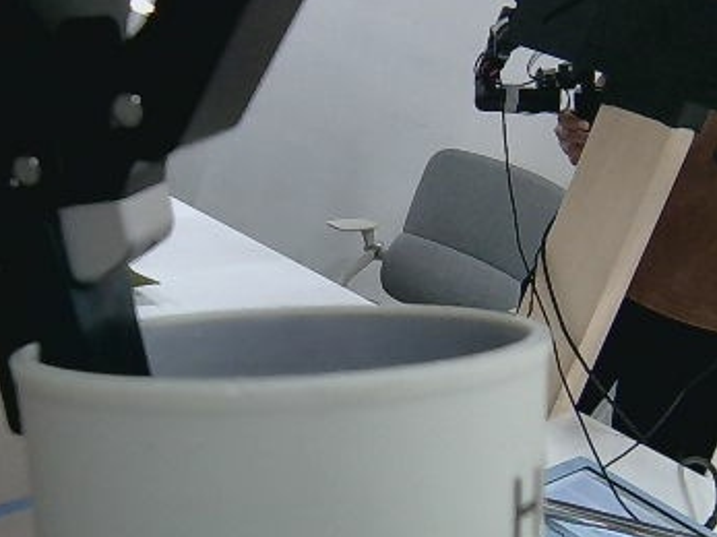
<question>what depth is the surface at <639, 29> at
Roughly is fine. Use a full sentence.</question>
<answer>The surface at <639, 29> has a depth from the camera of 46 inches.</answer>
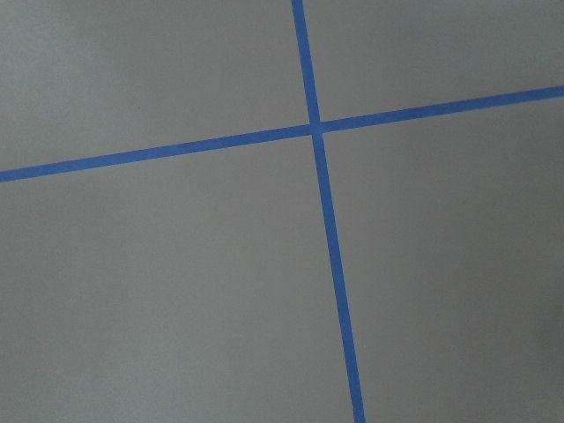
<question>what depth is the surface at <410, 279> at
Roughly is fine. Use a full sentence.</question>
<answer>The surface at <410, 279> has a depth from the camera of 15 inches.</answer>
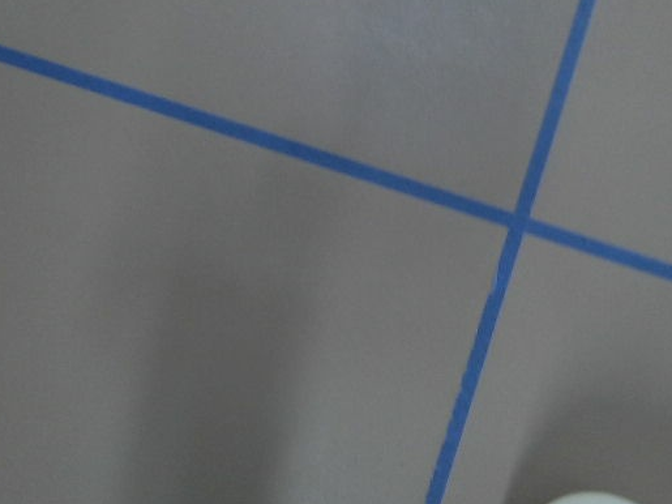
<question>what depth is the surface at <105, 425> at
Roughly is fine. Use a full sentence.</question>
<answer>The surface at <105, 425> has a depth from the camera of 15 inches.</answer>
